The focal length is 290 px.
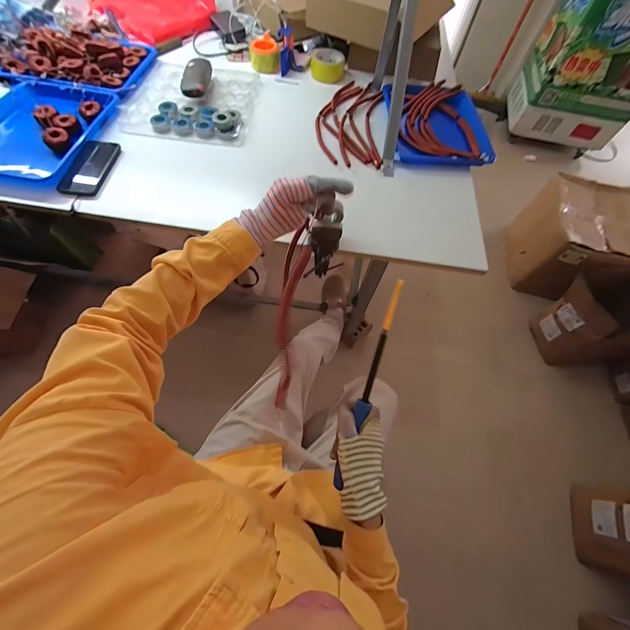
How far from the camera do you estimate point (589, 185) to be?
1267mm

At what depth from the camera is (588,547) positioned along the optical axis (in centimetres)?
100.1

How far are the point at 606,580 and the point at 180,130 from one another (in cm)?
189.2

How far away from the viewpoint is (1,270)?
39.71 inches

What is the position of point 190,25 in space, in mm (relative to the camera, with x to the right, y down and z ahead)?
(-397, -925, 919)

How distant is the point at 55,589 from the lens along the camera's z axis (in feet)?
0.49

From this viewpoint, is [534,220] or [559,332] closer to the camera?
[559,332]

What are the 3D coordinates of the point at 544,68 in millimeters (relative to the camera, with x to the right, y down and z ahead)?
(1298, -1392, 1625)

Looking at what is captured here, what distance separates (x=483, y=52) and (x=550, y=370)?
2159 mm

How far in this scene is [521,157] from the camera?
6.081 feet

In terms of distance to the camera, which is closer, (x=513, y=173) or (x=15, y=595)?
(x=15, y=595)

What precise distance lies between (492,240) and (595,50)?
104.6 centimetres

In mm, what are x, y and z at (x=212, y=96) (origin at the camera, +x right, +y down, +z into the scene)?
(-274, -588, 772)

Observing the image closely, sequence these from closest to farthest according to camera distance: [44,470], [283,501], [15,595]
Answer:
[15,595] < [44,470] < [283,501]

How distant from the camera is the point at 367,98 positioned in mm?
819

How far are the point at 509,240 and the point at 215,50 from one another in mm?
1546

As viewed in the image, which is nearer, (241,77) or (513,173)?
(241,77)

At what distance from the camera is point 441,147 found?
2.266ft

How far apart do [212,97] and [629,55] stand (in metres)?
2.07

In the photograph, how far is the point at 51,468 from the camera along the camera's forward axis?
0.18 m

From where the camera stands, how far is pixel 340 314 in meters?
1.06

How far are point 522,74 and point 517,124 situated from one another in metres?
0.41

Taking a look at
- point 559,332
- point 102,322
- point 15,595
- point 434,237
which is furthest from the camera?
point 559,332
